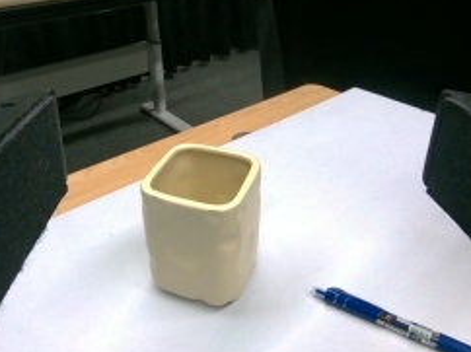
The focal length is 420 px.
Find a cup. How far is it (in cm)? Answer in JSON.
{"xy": [201, 218], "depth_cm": 30.2}
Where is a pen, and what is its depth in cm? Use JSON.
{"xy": [405, 325], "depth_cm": 32.2}
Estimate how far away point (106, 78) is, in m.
1.900
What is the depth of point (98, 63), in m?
1.846
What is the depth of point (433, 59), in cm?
104.8
